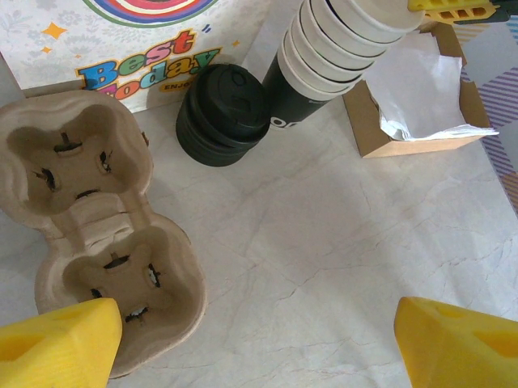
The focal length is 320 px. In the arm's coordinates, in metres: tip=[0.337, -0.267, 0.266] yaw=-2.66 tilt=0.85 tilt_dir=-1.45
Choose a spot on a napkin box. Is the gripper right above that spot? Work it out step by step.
Napkin box: pixel (375, 143)
Where the gripper would land: (169, 307)
Offset right in the picture ≈ 0.251 m
Offset up in the picture ≈ 0.203 m
Picture right, in the arm's axes = (cos(yaw), sin(yaw)) = (cos(-2.66), sin(-2.66)) = (-0.886, -0.463)
Picture up, in the arm's axes = (-sin(yaw), cos(yaw)) = (0.463, -0.886)
Move = offset right * picture right + offset up * picture up = 0.251 * (-0.886, -0.463) + 0.203 * (0.463, -0.886) = (-0.128, -0.296) m
Goal = tip + move = (0.337, -0.267) + (-0.128, -0.296) = (0.209, -0.563) m
Distance to move = sqrt((-0.128)^2 + (-0.296)^2) = 0.322 m
Lined up (within 0.02 m)? 0.322 >= 0.02, so no
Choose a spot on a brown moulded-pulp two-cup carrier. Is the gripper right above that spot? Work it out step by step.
Brown moulded-pulp two-cup carrier: pixel (76, 170)
Where the gripper would land: (169, 307)
Offset right in the picture ≈ -0.086 m
Offset up in the picture ≈ 0.115 m
Picture right, in the arm's axes = (cos(yaw), sin(yaw)) = (cos(-2.66), sin(-2.66)) = (-0.886, -0.463)
Picture up, in the arm's axes = (-sin(yaw), cos(yaw)) = (0.463, -0.886)
Move = offset right * picture right + offset up * picture up = -0.086 * (-0.886, -0.463) + 0.115 * (0.463, -0.886) = (0.129, -0.062) m
Goal = tip + move = (0.337, -0.267) + (0.129, -0.062) = (0.466, -0.329) m
Distance to move = sqrt(0.129^2 + (-0.062)^2) = 0.143 m
Lined up (within 0.02 m)? 0.143 >= 0.02, so no
